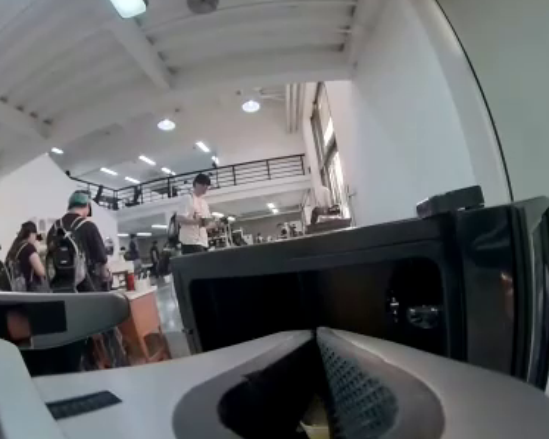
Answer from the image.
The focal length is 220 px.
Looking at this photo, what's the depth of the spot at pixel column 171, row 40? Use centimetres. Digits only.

195.0

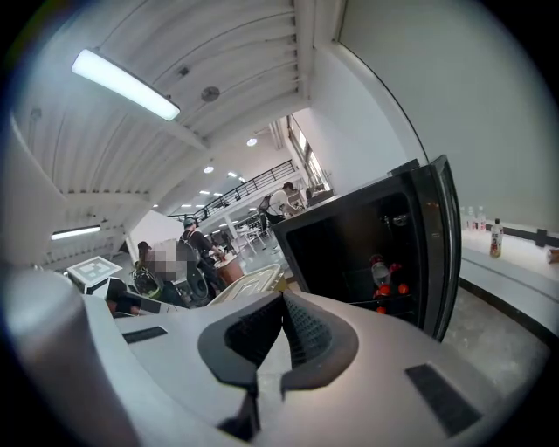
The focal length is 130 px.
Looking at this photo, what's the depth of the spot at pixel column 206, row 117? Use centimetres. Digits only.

176.0

